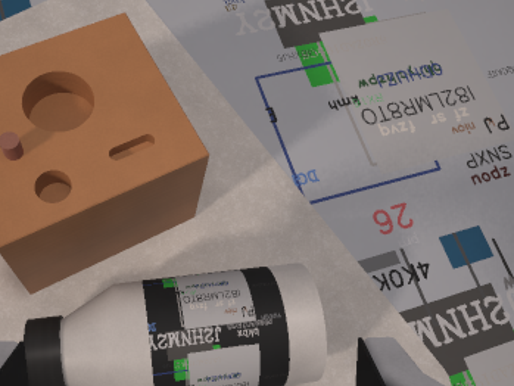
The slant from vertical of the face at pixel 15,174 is 90 deg.
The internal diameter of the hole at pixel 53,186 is 13 mm.
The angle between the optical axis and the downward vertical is 26 deg.
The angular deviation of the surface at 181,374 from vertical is 48 deg.
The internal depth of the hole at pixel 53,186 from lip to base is 11 mm.
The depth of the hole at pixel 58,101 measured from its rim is 15 mm.
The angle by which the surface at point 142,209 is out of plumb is 0 deg.
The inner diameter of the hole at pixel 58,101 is 27 mm.
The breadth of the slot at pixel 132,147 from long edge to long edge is 6 mm.
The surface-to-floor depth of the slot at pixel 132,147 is 6 mm.
